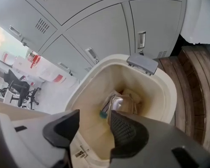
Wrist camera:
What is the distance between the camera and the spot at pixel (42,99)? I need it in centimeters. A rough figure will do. 106 cm.
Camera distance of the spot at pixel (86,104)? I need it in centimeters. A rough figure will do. 23 cm.
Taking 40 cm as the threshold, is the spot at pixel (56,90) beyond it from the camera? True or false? True.
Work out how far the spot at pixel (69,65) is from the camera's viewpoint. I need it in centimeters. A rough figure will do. 47 cm.
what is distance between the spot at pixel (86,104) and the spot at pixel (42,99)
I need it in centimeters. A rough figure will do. 160 cm.
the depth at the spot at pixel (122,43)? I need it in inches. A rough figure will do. 12 in.
